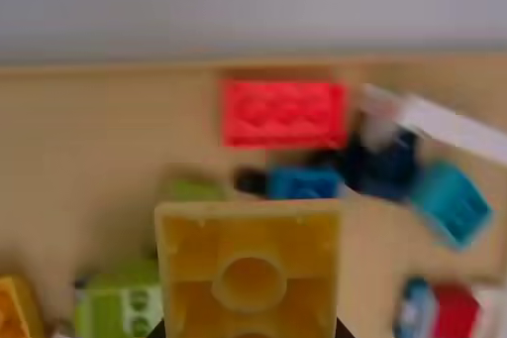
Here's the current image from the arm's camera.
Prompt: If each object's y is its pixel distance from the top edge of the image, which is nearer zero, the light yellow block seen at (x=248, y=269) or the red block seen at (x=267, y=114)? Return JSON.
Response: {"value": "the red block"}

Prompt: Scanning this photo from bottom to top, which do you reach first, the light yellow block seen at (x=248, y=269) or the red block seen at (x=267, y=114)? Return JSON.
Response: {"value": "the light yellow block"}

